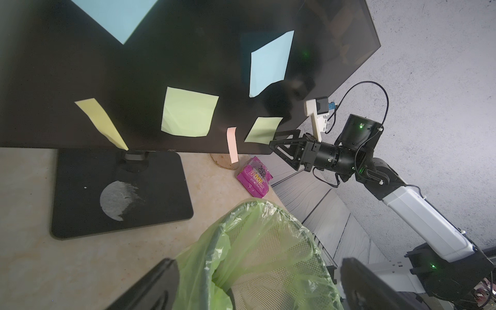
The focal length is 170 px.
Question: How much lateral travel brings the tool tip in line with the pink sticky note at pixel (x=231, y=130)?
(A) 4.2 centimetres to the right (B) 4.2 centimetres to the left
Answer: B

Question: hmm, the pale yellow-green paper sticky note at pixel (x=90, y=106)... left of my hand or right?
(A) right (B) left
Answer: B

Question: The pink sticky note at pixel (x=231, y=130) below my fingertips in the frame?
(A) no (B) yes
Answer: A

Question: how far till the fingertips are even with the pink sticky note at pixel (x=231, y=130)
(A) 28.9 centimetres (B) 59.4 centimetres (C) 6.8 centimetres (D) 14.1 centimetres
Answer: A

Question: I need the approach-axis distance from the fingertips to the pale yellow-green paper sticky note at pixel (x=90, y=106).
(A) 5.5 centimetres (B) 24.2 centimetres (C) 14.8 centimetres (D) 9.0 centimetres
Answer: C

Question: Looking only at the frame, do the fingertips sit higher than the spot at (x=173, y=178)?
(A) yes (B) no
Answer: B

